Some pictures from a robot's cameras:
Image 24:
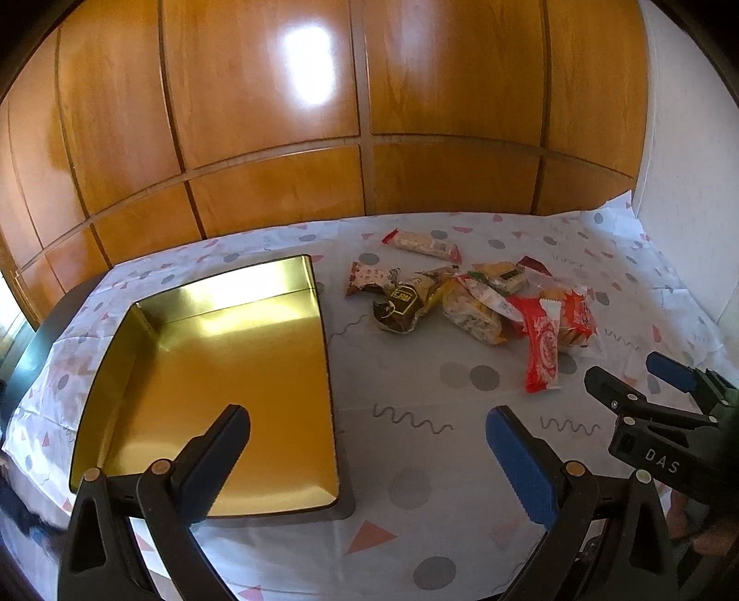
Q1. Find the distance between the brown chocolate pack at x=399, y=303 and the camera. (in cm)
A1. 29.2 cm

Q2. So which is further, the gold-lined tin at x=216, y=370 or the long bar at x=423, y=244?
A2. the long bar

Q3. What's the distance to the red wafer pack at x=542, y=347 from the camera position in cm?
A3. 22.9 cm

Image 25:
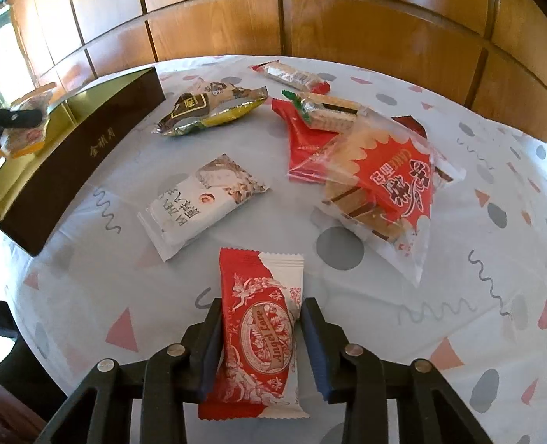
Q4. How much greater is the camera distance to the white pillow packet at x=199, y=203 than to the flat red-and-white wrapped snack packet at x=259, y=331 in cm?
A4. 5.3 cm

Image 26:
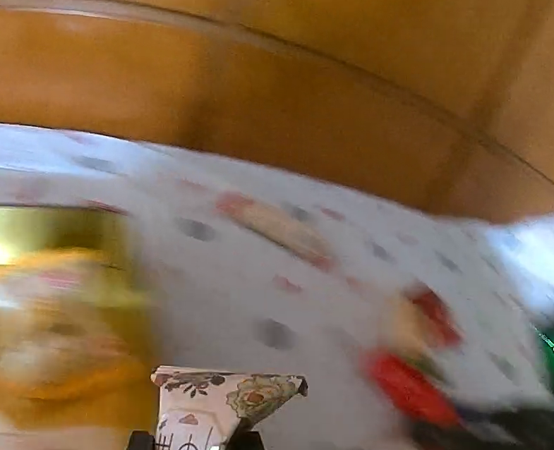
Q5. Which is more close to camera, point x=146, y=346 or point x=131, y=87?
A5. point x=146, y=346

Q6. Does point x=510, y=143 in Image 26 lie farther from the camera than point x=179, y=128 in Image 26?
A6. yep

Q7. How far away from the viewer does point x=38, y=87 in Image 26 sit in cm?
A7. 44.8 cm

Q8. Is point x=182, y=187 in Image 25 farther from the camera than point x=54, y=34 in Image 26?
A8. nope

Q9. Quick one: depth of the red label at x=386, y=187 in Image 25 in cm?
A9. 11.7 cm

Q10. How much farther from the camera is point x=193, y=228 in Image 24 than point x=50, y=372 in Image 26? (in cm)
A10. 34.3 cm

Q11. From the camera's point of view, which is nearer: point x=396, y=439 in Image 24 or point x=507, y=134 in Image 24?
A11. point x=396, y=439 in Image 24

